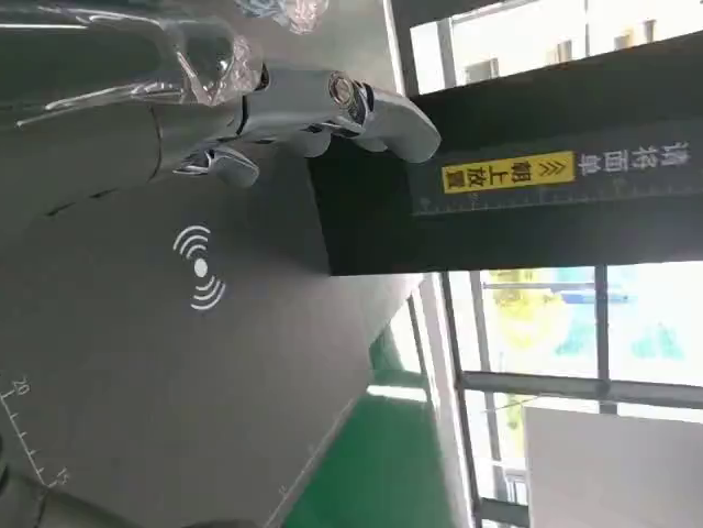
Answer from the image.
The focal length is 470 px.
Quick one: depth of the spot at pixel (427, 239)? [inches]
Its depth is about 14.0 in.

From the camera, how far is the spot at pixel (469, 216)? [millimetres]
Roughly 336 mm from the viewpoint.

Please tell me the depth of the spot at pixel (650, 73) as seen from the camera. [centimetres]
Close to 26.4 cm.

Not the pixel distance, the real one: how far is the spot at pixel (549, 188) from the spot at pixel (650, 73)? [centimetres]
Looks like 7.9 cm.

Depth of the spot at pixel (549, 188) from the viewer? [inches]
12.0 in or so.

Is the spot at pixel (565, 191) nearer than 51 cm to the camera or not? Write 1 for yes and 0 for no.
1

